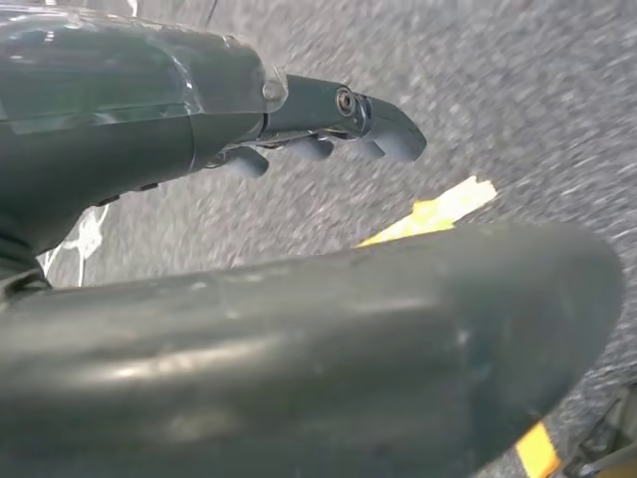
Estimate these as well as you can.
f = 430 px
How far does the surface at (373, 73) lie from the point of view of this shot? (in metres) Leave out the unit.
0.287
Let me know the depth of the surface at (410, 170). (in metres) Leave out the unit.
0.269
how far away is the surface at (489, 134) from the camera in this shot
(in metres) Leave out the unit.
0.240
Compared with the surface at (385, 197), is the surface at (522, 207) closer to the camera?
yes
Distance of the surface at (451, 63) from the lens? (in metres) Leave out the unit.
0.255
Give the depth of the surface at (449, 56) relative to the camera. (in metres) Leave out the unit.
0.256
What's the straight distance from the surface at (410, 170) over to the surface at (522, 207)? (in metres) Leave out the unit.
0.071
